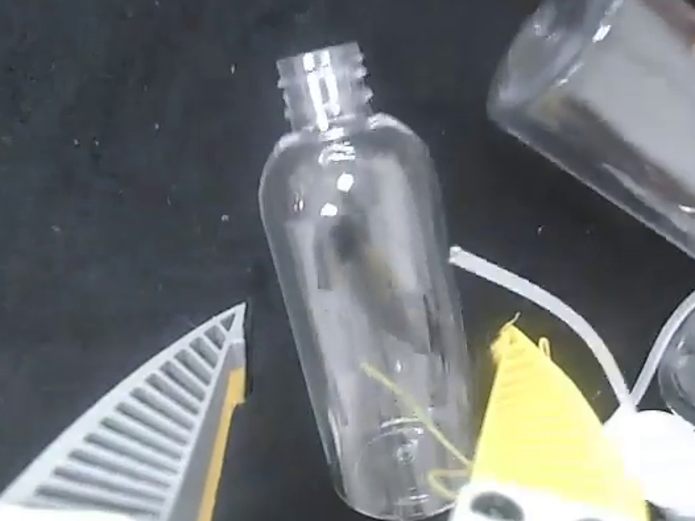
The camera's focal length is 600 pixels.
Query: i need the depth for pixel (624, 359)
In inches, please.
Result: 7.3 in
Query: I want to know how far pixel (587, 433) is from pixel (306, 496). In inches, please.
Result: 4.6 in
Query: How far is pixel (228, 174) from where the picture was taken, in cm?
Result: 15.7 cm
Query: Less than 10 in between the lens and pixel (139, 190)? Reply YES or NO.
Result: YES
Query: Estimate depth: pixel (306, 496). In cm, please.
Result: 19.1 cm
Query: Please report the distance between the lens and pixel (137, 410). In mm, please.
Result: 98 mm
